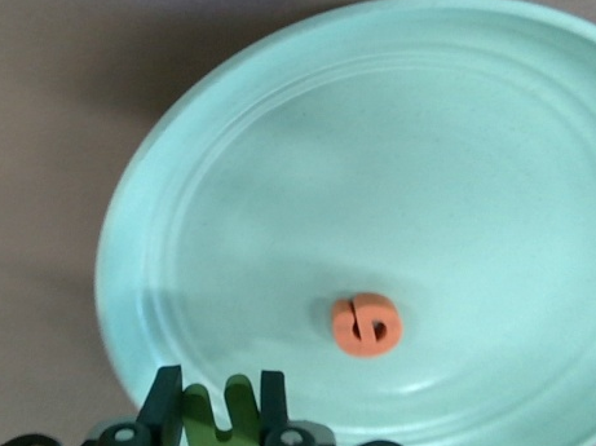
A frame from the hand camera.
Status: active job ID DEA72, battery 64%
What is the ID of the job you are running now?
DEA72

what's the real distance the green plate located at column 512, row 136 to point column 396, row 405
Report lengths in millimetres.
117 millimeters

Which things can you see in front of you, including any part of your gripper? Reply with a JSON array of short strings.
["pale turquoise plate", "small orange rounded object with holes", "black and green gripper fingers"]

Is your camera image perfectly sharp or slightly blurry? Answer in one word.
Blurry

Based on this photo, what's the distance between point column 305, row 372 and point column 590, row 22? Report lengths in millimetres.
154 millimeters

What's the camera's distance to point column 488, row 216? Report lengths in millimetres.
175 millimeters

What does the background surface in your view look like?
A plain brownish-grey surface

What depth would a depth sensor at the camera report for the green plate located at column 512, row 136? Report lengths in millimetres.
162 millimeters

